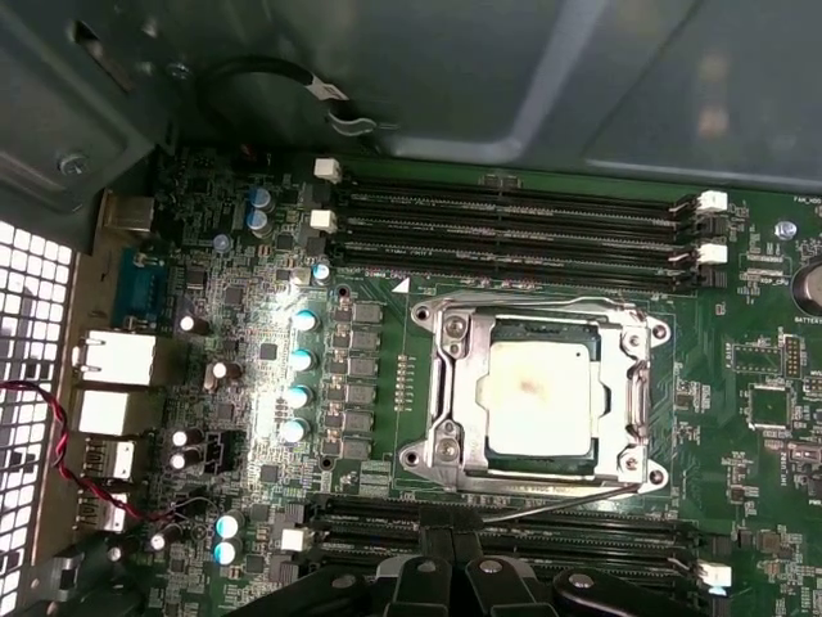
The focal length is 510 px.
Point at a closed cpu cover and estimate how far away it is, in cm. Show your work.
Position in the image: (638, 387)
Edge pixels: (430, 390), (649, 402)
Apparent size = sqrt((649 - 430)^2 + (402 - 390)^2) = 219 px
Real size ≈ 8.3 cm
Depth = focal length * real size / apparent size = 510 * 8.3 / 219 = 19.3 cm
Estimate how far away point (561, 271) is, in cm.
20.1
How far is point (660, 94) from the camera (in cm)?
15.3
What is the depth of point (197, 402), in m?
0.20
